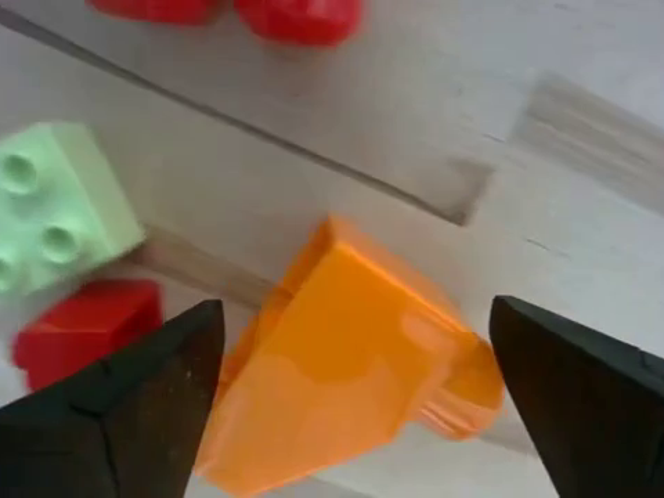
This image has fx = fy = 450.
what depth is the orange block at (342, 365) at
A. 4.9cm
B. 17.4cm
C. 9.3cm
C
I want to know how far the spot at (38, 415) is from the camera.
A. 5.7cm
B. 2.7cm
A
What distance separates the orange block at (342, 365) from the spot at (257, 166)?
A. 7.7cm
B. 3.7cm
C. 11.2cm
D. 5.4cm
D
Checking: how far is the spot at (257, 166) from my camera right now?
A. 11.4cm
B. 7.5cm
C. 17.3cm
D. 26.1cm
A
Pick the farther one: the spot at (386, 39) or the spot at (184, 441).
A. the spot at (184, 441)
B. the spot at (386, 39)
B
